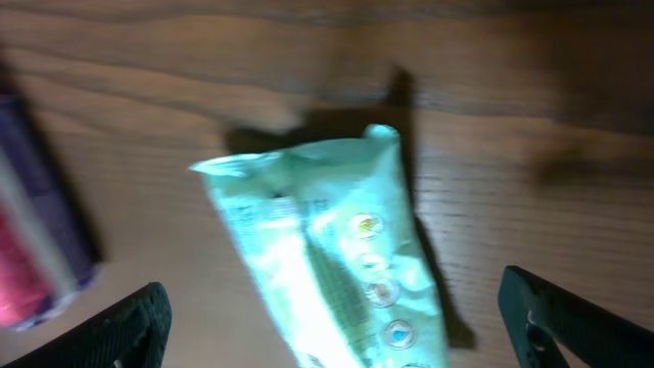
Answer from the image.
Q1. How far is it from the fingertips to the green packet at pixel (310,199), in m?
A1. The distance from the fingertips to the green packet at pixel (310,199) is 0.03 m.

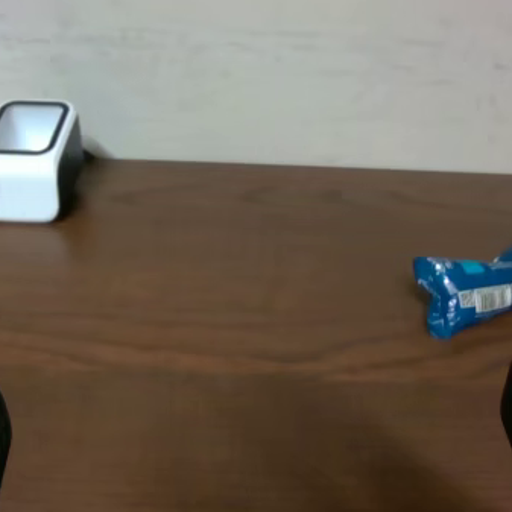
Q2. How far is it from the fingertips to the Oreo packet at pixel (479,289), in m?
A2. The distance from the fingertips to the Oreo packet at pixel (479,289) is 0.32 m.

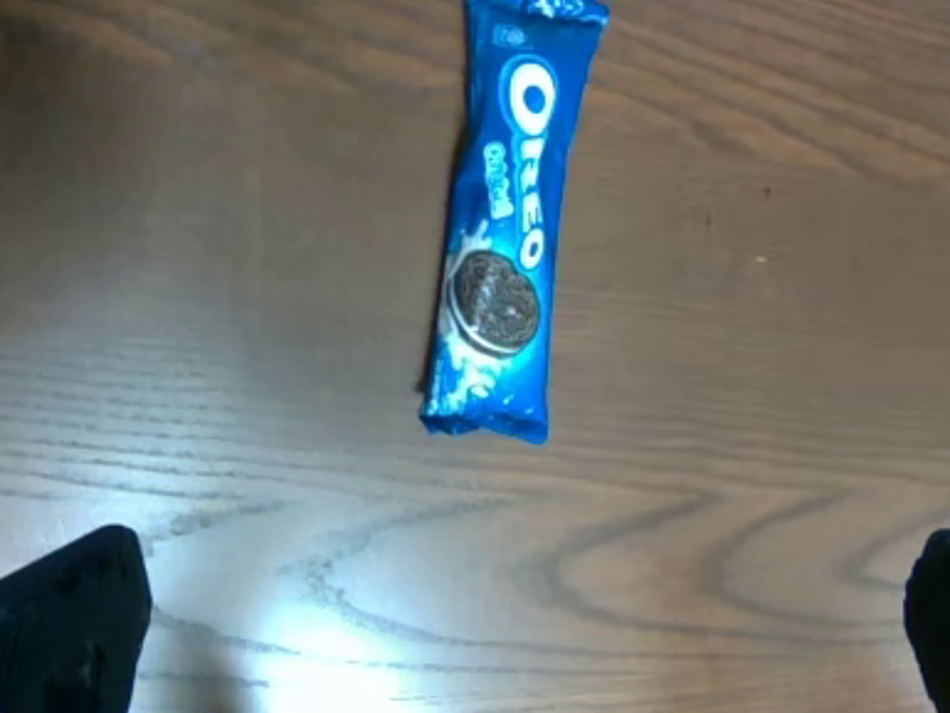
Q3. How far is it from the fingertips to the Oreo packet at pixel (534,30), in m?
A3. The distance from the fingertips to the Oreo packet at pixel (534,30) is 0.29 m.

